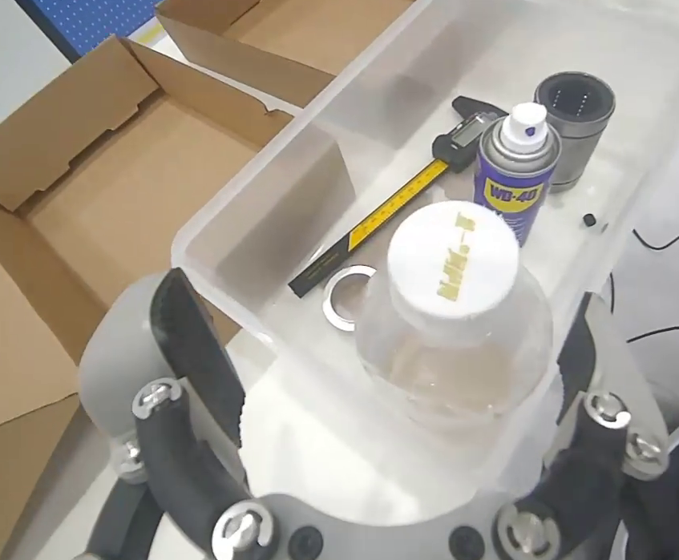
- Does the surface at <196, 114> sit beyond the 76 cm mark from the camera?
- no
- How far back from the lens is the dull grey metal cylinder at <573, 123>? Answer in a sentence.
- It's 22.4 cm away.
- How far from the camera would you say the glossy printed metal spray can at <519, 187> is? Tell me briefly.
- Estimated at 20.3 cm.
